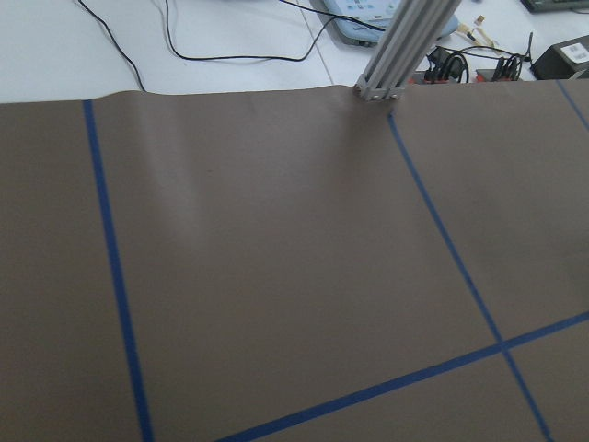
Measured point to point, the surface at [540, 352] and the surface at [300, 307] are 30.2 cm apart.
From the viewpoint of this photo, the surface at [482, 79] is 86.7 cm away.
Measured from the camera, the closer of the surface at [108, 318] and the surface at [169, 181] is the surface at [108, 318].
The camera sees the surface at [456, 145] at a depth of 63.8 cm.
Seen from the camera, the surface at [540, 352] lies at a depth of 51.4 cm.
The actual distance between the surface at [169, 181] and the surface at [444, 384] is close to 37.9 cm.
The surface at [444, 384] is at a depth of 46.5 cm.
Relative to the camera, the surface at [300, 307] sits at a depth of 46.2 cm.
